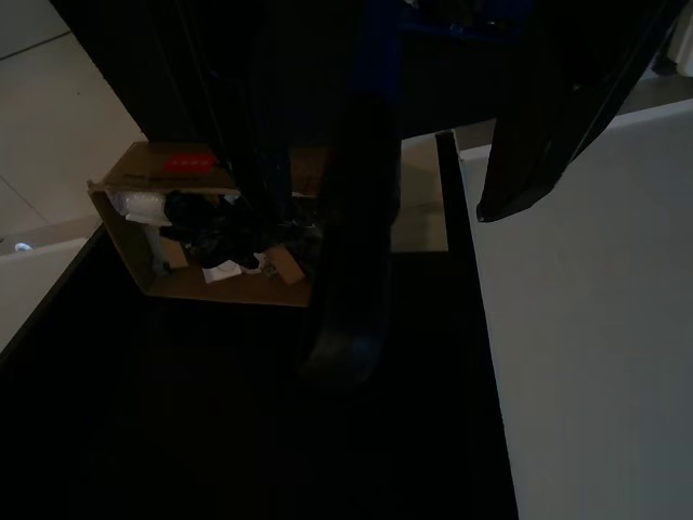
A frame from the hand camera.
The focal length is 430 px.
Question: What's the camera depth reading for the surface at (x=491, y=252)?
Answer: 54.8 centimetres.

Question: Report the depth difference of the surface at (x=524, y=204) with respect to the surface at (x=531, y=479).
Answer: -26.7 centimetres.

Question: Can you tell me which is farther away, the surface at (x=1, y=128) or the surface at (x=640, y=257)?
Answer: The surface at (x=1, y=128).

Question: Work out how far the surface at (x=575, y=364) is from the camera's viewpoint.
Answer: 41.8 centimetres.

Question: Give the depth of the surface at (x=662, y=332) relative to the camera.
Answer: 41.5 centimetres.

